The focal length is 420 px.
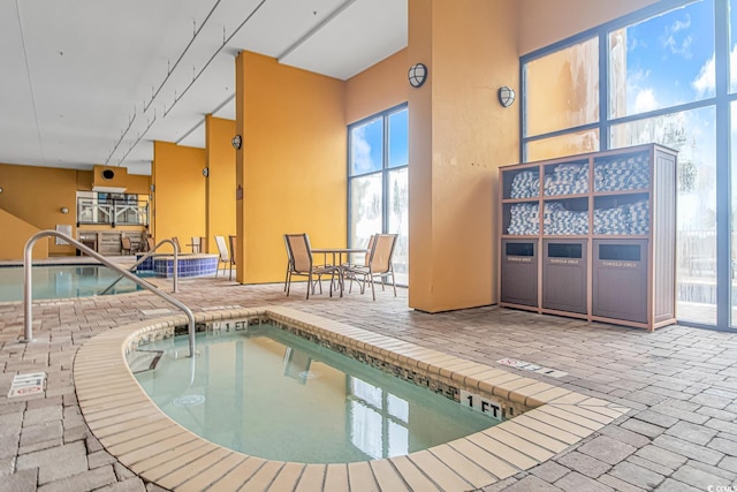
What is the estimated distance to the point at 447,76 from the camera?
471cm

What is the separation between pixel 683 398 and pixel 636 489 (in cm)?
107

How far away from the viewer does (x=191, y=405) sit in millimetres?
2555

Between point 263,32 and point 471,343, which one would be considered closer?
point 471,343

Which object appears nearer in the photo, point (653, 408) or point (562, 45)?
point (653, 408)

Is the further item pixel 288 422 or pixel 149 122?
pixel 149 122

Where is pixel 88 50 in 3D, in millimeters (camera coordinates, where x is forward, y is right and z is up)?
(7227, -4788, 3343)

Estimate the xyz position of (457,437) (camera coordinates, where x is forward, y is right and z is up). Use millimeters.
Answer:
(2129, 449, -962)

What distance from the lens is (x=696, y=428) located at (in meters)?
1.82

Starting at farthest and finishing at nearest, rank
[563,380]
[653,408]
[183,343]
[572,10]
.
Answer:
[572,10] > [183,343] > [563,380] > [653,408]

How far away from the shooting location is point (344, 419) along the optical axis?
237 cm

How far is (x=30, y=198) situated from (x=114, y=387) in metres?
20.6

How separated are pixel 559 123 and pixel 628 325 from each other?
2539mm

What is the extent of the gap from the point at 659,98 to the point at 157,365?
5.28 m

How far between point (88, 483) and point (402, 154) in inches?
265

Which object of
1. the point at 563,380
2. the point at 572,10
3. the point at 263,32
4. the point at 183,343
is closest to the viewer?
the point at 563,380

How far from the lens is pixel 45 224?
60.3 feet

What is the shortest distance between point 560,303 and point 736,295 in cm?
144

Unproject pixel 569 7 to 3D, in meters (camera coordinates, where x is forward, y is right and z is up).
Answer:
(4.93, 2.34, 2.77)

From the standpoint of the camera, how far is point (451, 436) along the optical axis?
2145 mm

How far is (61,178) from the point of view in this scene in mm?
18656

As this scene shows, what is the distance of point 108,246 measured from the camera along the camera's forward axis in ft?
64.6

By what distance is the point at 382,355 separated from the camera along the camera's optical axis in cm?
302
